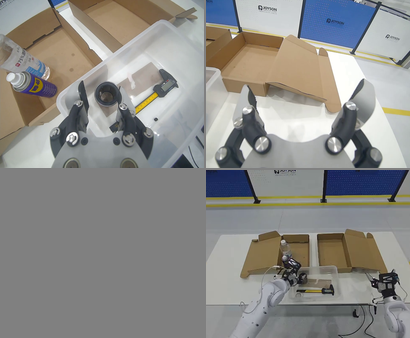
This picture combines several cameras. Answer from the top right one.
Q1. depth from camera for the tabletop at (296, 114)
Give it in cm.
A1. Approximately 29.2 centimeters.

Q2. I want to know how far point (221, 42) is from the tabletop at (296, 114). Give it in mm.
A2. Somewhere around 469 millimeters.

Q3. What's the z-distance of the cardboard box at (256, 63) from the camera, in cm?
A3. 39.9 centimeters or so.

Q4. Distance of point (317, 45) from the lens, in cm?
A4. Maybe 238.5 centimeters.

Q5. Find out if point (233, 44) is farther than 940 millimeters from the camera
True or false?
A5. False.

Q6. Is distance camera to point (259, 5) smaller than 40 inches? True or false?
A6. False.

